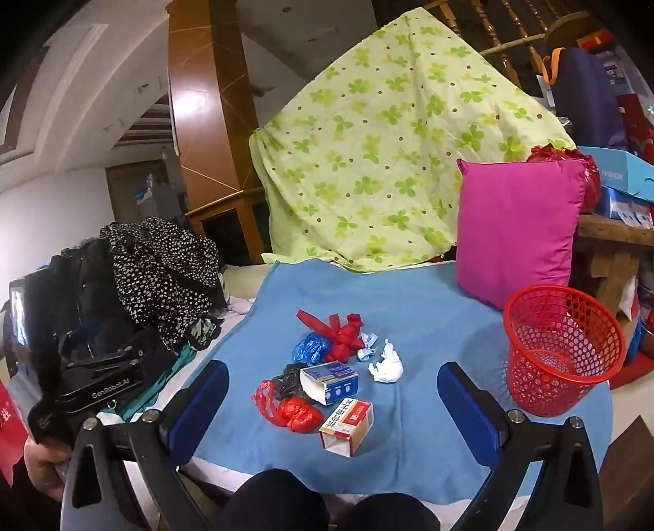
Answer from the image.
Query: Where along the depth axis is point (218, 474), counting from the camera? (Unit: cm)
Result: Around 34.4 cm
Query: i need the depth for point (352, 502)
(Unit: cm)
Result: Around 27.4 cm
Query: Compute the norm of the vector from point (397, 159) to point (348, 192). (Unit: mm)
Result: Around 291 mm
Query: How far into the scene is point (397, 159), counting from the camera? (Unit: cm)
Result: Around 104.5 cm
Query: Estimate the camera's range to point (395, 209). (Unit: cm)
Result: Around 109.4 cm
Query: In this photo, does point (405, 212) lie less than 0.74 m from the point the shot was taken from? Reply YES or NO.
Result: NO
